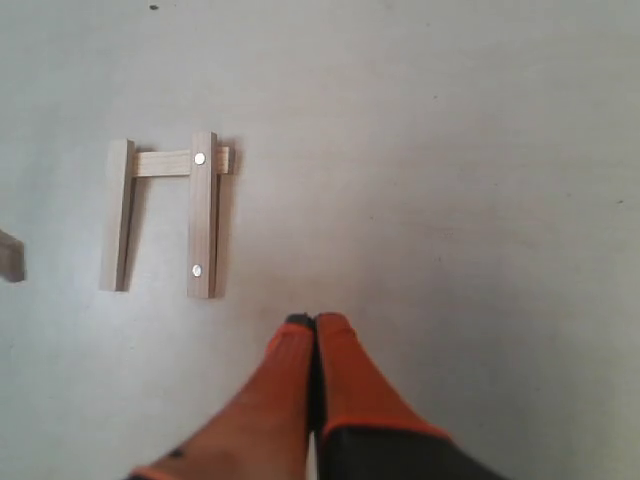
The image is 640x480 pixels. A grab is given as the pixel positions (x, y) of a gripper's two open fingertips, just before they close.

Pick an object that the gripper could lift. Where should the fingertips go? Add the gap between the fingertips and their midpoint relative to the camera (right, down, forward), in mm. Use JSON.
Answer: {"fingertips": [[184, 217], [232, 214]], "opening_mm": 39, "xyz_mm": [-73, -2, 328]}

